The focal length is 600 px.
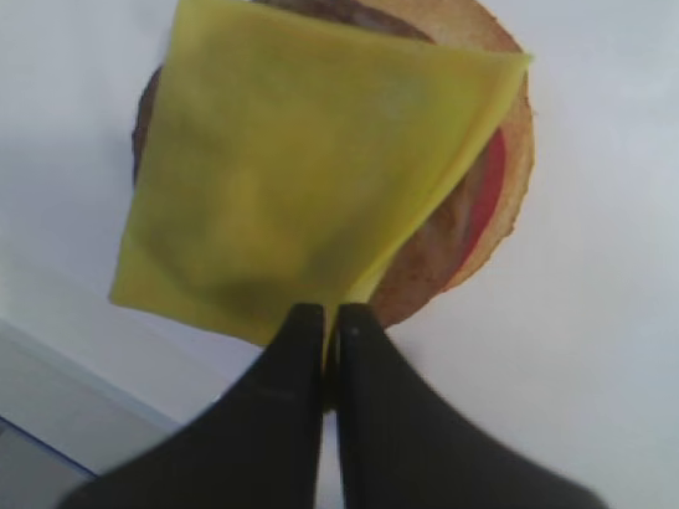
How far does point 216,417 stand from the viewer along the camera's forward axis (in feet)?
0.252

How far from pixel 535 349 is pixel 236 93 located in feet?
0.382

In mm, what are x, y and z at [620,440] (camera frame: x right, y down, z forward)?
(84, 56, 187)

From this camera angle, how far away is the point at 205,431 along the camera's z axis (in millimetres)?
73

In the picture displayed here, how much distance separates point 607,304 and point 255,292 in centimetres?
10.6

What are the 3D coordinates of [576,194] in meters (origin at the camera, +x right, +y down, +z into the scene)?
(0.070, -0.018, 0.179)

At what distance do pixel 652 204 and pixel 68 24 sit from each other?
0.188 metres

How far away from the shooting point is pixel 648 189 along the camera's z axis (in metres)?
0.177

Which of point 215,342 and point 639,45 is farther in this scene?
point 215,342

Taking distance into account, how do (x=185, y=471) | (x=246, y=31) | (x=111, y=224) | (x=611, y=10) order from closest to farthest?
(x=185, y=471), (x=246, y=31), (x=611, y=10), (x=111, y=224)

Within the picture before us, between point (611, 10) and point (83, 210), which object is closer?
point (611, 10)

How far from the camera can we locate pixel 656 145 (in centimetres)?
17.5

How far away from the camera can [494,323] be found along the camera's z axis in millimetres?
187

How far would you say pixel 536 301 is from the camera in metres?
0.185

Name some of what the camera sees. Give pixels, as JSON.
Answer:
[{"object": "yellow cheese slice", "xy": [294, 184]}]

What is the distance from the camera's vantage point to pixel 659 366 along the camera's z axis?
0.183m

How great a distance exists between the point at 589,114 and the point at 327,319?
10.9cm

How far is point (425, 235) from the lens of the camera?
14.7cm
